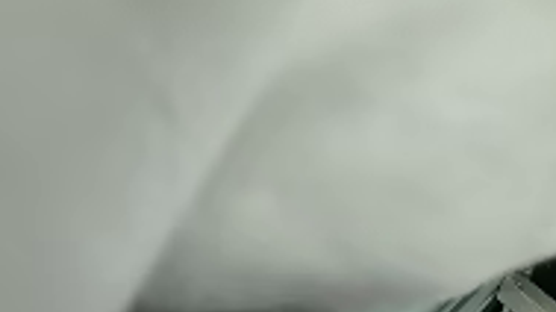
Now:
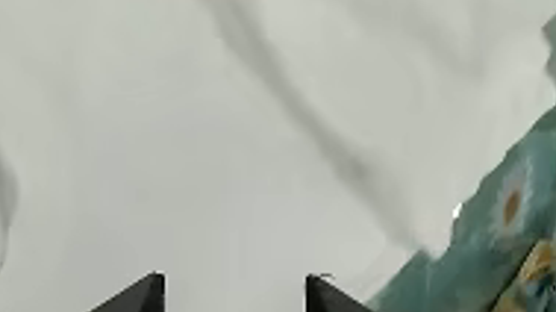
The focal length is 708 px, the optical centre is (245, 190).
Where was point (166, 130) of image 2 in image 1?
out of view
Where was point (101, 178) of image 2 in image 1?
out of view
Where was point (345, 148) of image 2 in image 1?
out of view
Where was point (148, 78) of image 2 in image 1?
out of view
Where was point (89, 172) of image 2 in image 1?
out of view
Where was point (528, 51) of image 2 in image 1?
out of view
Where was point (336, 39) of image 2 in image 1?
out of view
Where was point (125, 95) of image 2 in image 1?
out of view
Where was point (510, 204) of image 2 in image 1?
out of view
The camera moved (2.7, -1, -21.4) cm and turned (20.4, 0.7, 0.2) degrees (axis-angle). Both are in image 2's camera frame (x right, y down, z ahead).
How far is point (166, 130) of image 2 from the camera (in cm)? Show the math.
In image 1: out of view, so can't triangulate
Depth by eye ≈ 34.2 cm
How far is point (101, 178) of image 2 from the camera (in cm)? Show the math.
In image 1: out of view, so can't triangulate
Depth by eye ≈ 31.9 cm
